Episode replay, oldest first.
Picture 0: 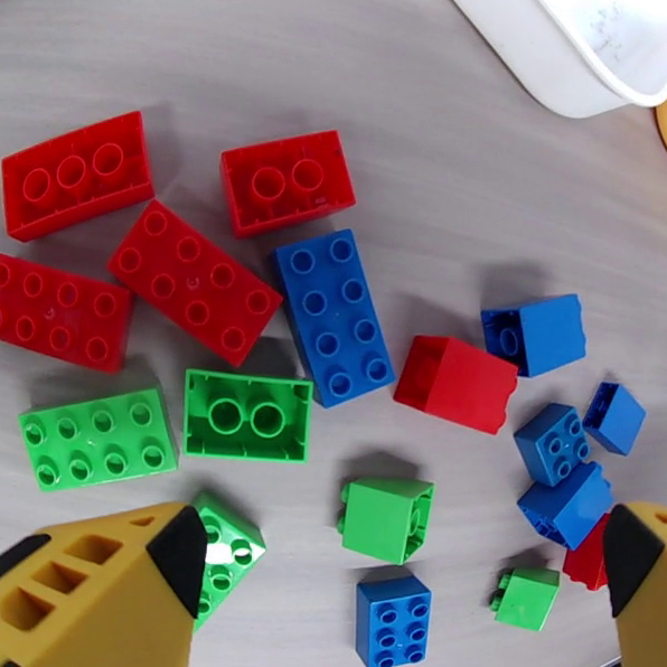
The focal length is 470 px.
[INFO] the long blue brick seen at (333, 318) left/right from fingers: Left 24 mm.
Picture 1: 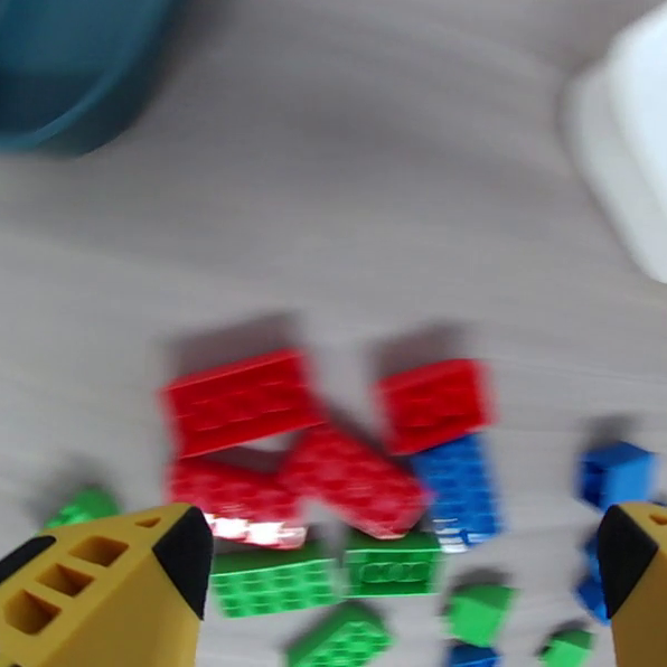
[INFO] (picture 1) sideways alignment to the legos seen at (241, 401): Left 64 mm.
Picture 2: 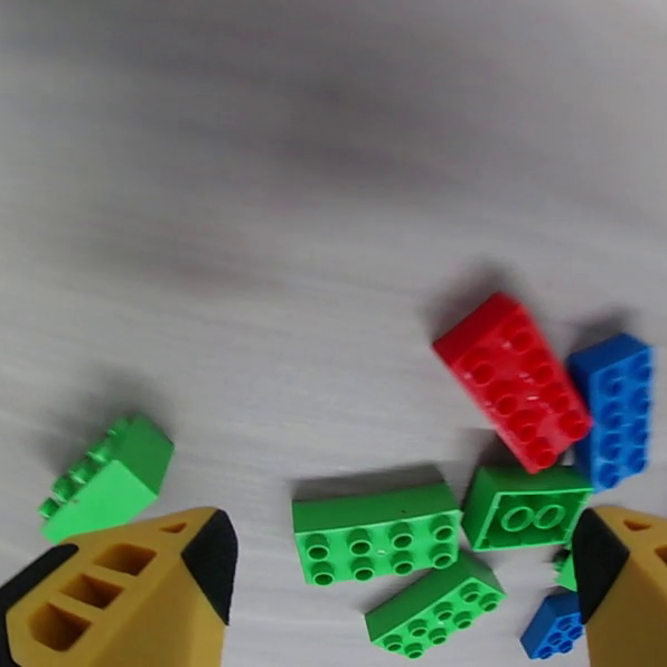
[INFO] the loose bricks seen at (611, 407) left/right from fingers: Right 85 mm.
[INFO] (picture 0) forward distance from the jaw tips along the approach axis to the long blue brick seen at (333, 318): 102 mm.
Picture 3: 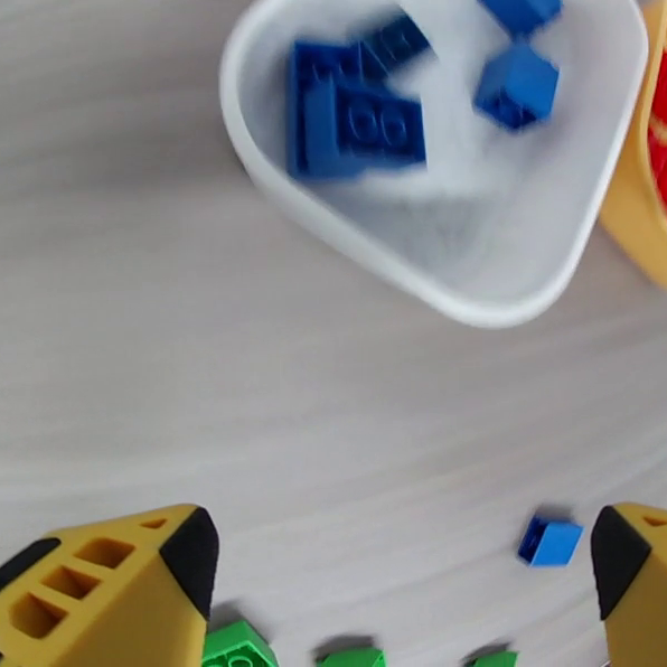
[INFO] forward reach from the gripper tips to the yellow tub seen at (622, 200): 183 mm.
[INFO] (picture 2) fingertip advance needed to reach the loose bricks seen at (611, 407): 74 mm.
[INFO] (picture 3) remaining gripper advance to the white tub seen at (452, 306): 88 mm.
